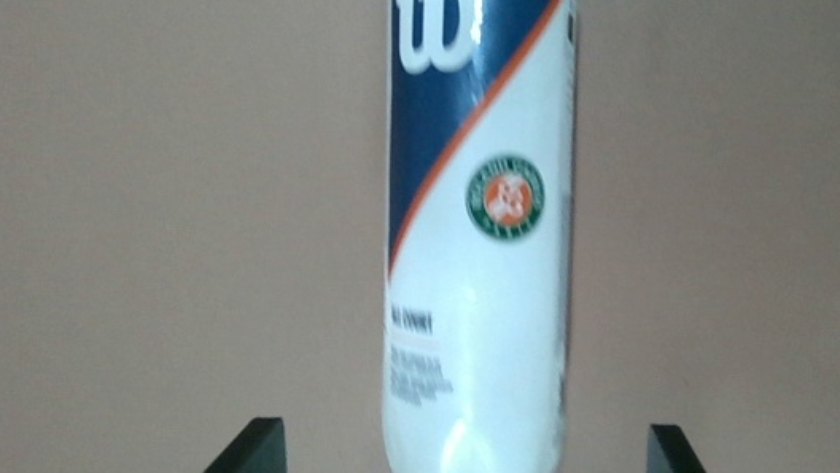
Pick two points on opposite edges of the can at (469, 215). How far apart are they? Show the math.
Real span ≈ 6.8 cm
Opposite edges: (388, 214), (570, 217)
Span in pixels = sqrt((570 - 388)^2 + (217 - 214)^2) = 182 px
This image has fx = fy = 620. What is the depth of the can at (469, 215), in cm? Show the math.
Depth = focal length * real span / span in pixels = 620 * 6.8 / 182 = 23.2 cm
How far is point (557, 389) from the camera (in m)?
0.24
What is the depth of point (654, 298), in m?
0.29
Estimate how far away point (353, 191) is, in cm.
28.9
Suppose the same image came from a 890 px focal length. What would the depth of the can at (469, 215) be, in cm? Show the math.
Depth = focal length * real span / span in pixels = 890 * 6.8 / 182 = 33.3 cm
